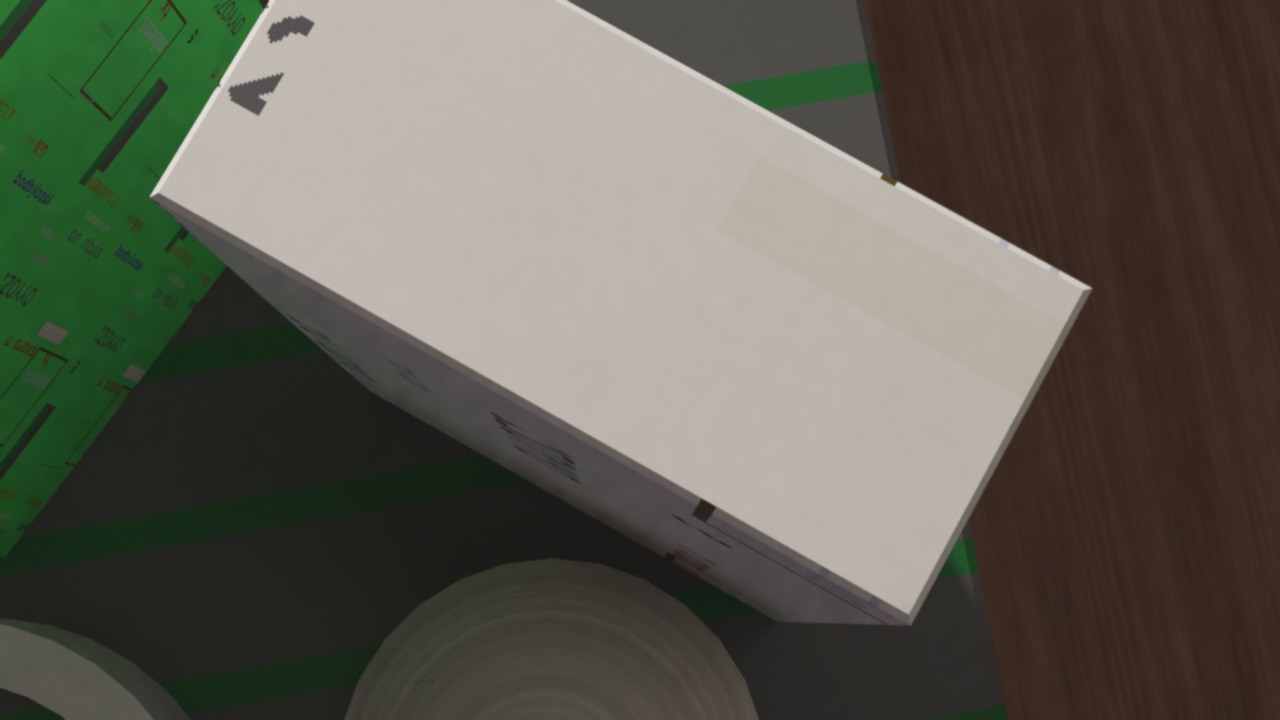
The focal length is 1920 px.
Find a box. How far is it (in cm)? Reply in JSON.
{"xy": [628, 288], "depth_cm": 19.4}
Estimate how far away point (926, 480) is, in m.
0.192
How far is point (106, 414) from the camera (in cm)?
35.9
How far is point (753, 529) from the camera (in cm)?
19.1
